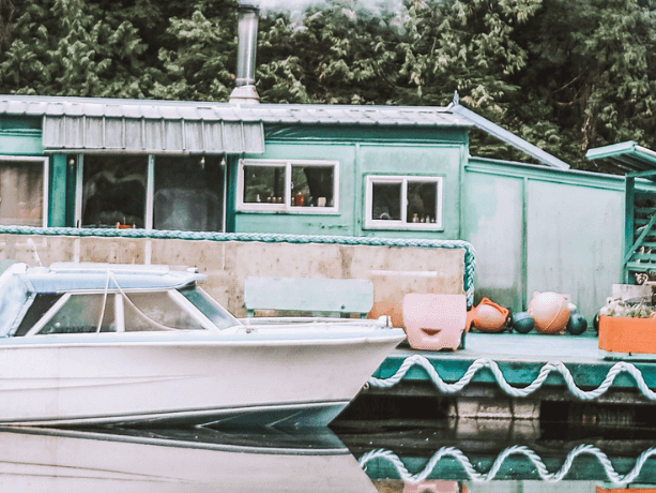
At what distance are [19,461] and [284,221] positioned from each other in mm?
7011

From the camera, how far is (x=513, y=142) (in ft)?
64.3

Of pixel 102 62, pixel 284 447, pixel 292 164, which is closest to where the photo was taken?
pixel 284 447

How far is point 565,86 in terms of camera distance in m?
30.1

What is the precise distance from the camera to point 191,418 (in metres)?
12.2

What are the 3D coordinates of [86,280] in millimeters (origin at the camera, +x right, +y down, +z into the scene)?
(-2208, 308, 12085)

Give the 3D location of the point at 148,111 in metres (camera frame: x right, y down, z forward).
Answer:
(-2.25, -1.68, 16.61)

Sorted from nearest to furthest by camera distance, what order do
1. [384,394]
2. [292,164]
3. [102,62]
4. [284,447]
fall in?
[284,447] < [384,394] < [292,164] < [102,62]

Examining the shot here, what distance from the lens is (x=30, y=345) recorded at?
38.9ft

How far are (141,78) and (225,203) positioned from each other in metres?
13.8

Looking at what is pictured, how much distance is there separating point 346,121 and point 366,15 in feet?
36.5

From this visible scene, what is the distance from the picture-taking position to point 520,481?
1114cm

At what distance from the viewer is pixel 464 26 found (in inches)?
1110

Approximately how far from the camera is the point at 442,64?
27317 mm

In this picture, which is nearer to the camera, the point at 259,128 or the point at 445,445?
the point at 445,445

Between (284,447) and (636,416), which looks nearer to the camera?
(284,447)

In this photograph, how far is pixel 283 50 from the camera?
93.5 feet

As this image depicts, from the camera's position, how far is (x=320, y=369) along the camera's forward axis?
12300 mm

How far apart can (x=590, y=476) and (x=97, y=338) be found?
4.43 meters

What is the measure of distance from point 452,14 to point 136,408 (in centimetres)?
1763

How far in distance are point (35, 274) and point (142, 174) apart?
5.02 metres

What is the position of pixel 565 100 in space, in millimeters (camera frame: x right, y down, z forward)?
(5355, -3311, 30774)
